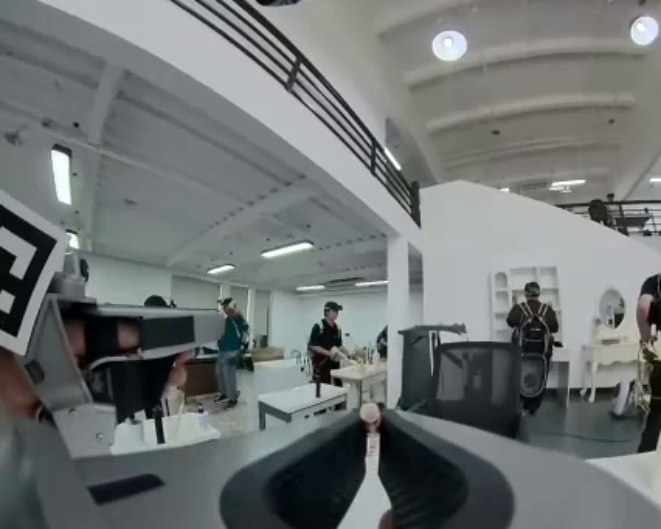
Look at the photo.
What's the camera depth reading for the spot at x=460, y=418?
=> 92 cm
What's the camera depth reading for the spot at x=444, y=146?
=> 619 cm
What's the camera depth reading for the spot at x=467, y=225?
=> 359 cm
What's the camera depth reading for the spot at x=522, y=98?
=> 402 cm
What's the camera depth reading for the spot at x=500, y=112?
=> 446 cm
